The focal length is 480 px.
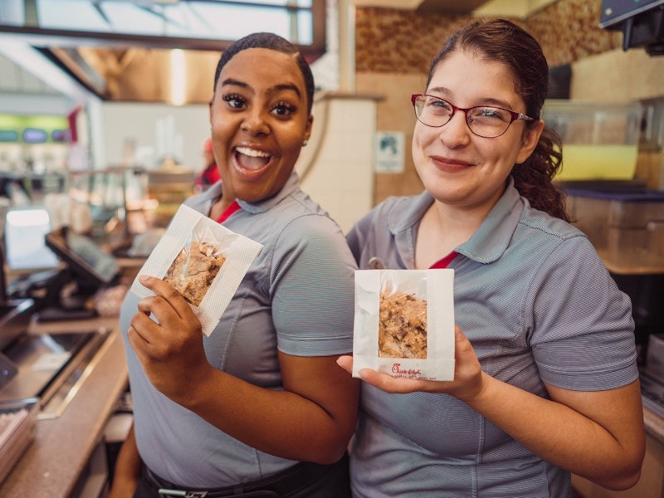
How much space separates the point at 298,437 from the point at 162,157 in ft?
15.1

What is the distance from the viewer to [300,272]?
0.88 m

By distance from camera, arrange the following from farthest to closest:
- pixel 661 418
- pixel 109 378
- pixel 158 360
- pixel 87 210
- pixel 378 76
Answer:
1. pixel 378 76
2. pixel 87 210
3. pixel 109 378
4. pixel 661 418
5. pixel 158 360

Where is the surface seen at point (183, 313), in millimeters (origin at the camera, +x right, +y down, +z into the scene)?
(-232, 100, 745)

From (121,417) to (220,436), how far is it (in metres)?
0.81

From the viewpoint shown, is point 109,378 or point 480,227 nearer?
point 480,227

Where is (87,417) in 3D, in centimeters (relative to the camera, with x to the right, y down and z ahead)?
(-68, 47, 133)

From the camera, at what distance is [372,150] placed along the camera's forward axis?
3657 mm

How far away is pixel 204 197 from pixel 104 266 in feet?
4.18

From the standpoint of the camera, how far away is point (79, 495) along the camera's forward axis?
1353mm

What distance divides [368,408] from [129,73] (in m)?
3.71

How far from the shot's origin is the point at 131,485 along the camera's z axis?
3.88ft

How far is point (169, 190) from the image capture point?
3773 mm

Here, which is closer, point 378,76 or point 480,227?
point 480,227

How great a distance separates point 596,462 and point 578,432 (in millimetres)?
64

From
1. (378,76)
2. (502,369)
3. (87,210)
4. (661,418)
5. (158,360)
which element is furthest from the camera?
(378,76)

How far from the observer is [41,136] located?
49.2ft

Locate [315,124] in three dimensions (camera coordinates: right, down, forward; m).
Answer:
(-0.12, -0.91, 3.52)

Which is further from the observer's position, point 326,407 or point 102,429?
point 102,429

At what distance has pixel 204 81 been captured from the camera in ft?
13.1

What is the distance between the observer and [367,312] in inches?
29.0

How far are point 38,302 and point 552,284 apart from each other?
2.16m

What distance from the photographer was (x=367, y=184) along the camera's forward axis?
372cm
